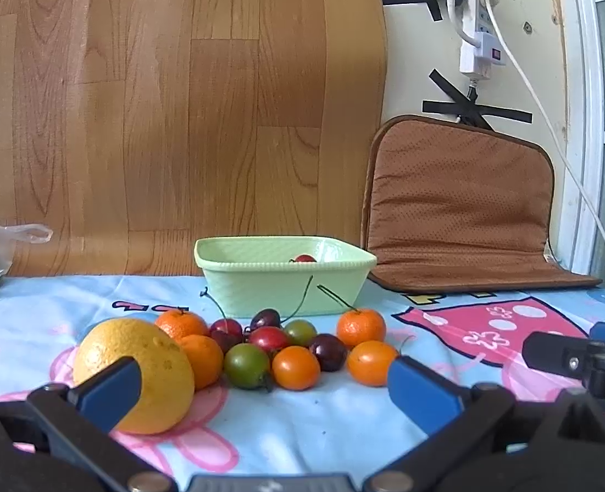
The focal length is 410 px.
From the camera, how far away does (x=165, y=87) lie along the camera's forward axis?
1.608ft

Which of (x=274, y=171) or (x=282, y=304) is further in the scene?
(x=274, y=171)

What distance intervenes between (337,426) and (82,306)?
0.940ft

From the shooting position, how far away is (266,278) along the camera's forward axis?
0.357 m

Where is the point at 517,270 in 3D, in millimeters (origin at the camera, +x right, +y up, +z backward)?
(340, -34, -581)

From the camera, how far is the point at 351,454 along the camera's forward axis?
7.53 inches

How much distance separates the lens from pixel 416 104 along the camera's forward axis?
1.927ft

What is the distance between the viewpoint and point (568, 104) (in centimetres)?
64.3

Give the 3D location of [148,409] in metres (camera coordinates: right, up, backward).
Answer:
(-0.074, -0.079, -0.177)

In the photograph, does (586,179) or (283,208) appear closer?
(283,208)

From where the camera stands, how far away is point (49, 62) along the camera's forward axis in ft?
1.479

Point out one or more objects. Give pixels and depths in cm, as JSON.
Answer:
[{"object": "light green bowl", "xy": [282, 294], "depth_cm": 36.8}, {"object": "large orange", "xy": [164, 382], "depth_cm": 18.5}]

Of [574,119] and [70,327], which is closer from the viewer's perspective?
[70,327]

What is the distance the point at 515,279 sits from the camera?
1.659 ft

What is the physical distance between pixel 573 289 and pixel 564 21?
0.539 meters

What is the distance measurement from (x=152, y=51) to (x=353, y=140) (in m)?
0.305

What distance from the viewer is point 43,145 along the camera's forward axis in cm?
48.0

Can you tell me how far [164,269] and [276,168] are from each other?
0.207 metres
